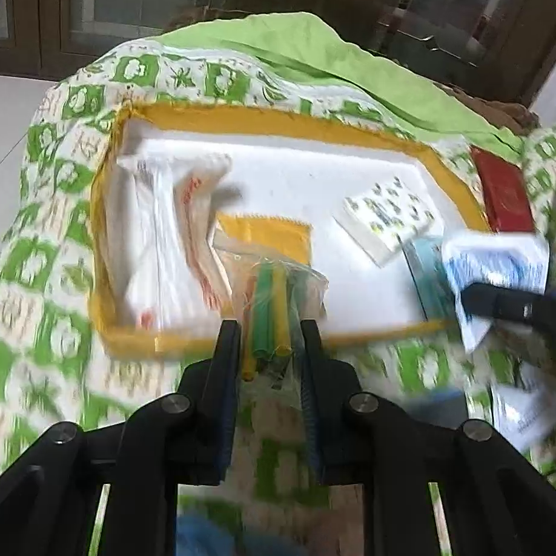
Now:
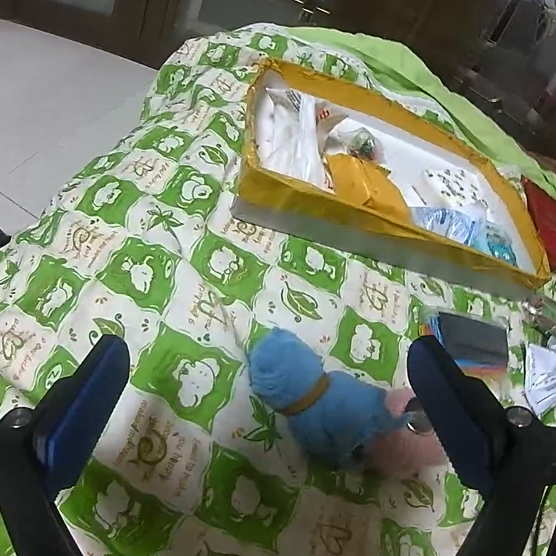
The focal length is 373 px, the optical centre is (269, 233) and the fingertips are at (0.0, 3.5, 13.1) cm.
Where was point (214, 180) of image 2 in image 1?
[81, 319]
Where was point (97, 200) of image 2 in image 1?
out of view
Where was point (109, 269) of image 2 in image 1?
[10, 460]
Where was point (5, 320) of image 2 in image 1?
out of view
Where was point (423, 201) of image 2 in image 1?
[354, 240]
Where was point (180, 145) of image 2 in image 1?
[44, 267]
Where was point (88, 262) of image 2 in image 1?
out of view
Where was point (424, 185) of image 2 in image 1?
[349, 219]
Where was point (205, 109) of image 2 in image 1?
[63, 204]
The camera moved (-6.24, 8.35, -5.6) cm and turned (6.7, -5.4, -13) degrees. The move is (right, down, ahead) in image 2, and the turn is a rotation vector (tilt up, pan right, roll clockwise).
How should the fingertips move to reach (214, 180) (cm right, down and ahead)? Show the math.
Match in image 1: (81, 319)
Lens distortion: large, but it has little effect on this depth
Without the rotation = (81, 319) rotated by (-6.7, 5.4, 13) degrees = (100, 321)
Parallax in y = 321 - 180 = 141 px
Pixels from centre = 321 - 233 = 88 px
Depth = (focal length * move down - pixels from centre * move ahead) / parallax = (373 * 8.35 - 88 * (-5.6)) / 141 = (3114.55 - (-492.8)) / 141 = 3607.35 / 141 = 25.6 cm
Right of the camera = (x - centre x) * depth / focal length = (214 - 269) * 25.6 / 373 = -3.8 cm
Down from the camera = (y - centre y) * depth / focal length = (180 - 233) * 25.6 / 373 = -3.6 cm
Offset = (right, down, depth) - fingertips = (-3.8, -3.6, 25.6) - (0.0, 3.5, 13.1) = (-3.8, -7.1, 12.5) cm
Between the fingers? no
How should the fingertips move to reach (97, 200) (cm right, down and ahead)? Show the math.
Match in image 1: out of view, so can't triangulate
Estimated depth ~ 22.2 cm
Right of the camera ~ -11.1 cm
Down from the camera ~ -2.2 cm
Offset = (right, down, depth) - fingertips = (-11.1, -2.2, 22.2) - (0.0, 3.5, 13.1) = (-11.1, -5.7, 9.1) cm
Between the fingers? no
